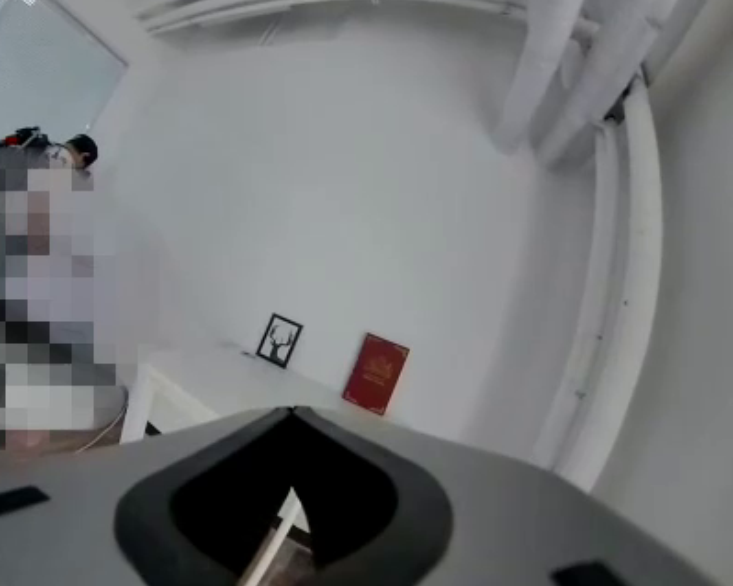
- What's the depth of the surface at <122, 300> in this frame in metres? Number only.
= 1.257
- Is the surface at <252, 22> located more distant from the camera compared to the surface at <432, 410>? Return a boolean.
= True
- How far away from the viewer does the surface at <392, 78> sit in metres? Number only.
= 1.257
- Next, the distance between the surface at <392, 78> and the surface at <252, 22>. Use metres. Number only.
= 1.444
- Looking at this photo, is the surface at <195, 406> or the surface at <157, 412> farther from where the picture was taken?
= surface at <157, 412>
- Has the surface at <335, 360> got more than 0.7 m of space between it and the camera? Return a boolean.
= True
